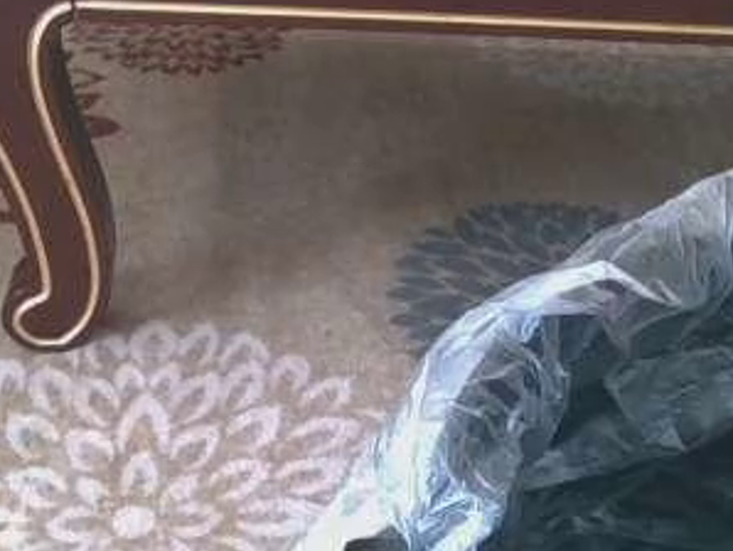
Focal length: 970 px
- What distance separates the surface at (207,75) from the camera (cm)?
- 129.0 centimeters.
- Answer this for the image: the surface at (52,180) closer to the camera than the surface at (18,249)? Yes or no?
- Yes.
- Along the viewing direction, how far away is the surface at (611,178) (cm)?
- 116.7 centimeters.
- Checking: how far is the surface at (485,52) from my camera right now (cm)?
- 141.2 centimeters.
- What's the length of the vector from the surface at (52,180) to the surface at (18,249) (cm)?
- 23.5 centimeters.
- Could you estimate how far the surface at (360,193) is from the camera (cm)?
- 109.7 centimeters.
